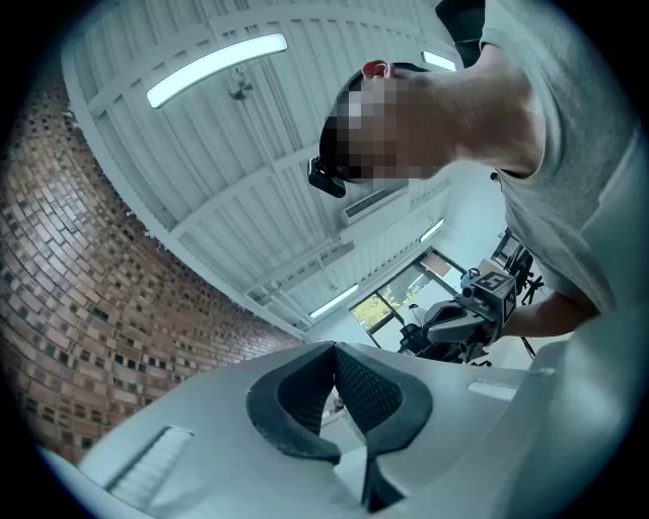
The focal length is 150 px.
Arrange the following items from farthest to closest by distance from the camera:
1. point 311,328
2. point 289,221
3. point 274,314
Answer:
point 311,328 > point 274,314 > point 289,221

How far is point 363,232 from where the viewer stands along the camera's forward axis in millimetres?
2524

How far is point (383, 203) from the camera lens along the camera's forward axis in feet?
7.75

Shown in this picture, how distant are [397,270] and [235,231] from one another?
391.2 centimetres

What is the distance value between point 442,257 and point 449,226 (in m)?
0.97

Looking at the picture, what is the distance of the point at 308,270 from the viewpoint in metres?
2.68

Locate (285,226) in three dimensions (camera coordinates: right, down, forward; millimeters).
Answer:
(-568, -480, 2063)

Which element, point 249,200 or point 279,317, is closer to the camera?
point 249,200

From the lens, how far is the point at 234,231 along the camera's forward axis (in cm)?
172.9

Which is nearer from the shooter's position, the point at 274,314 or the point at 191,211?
the point at 191,211

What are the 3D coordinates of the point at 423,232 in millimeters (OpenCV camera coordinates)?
(2742, -807, 3893)

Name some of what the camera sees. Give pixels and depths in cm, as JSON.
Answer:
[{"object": "slatted white ceiling", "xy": [203, 151], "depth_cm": 108.0}]

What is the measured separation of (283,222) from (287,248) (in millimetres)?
440

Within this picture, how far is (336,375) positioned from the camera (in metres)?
0.10

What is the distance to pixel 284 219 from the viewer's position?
1992 mm

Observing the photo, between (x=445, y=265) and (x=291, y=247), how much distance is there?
14.355 feet

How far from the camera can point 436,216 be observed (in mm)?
3746

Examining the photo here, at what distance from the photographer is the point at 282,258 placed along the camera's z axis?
7.702 ft
